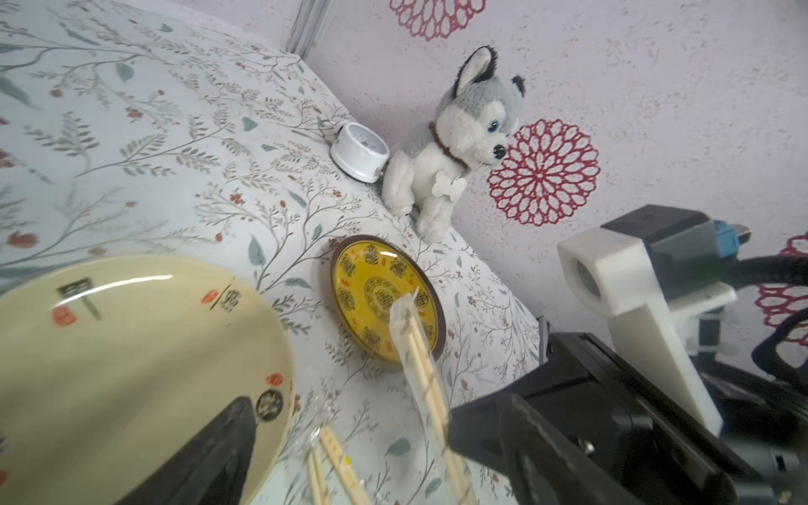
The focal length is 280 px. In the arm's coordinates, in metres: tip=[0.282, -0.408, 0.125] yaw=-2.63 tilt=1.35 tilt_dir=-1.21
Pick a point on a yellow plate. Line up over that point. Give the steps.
Yellow plate: at (374, 272)
Where the gripper would land: (265, 479)
Error right in the image ≈ 0.069 m
Error up in the image ≈ 0.192 m
Image right, in the arm's axes = (cos(yaw), sin(yaw)) = (cos(-2.63), sin(-2.63)) = (-0.872, -0.490)
Image up, in the arm's axes = (-sin(yaw), cos(yaw)) = (0.490, -0.872)
Move = error right × image right + error up × image up = 0.069 × (-0.872, -0.490) + 0.192 × (0.490, -0.872) = (0.034, -0.201) m
Goal = tip + move = (0.282, -0.408) + (0.034, -0.201) = (0.316, -0.609) m
Distance to move = √(0.034² + (-0.201)²) = 0.204 m
Lined up already (within 0.02 m)? 0.204 ≥ 0.02, so no
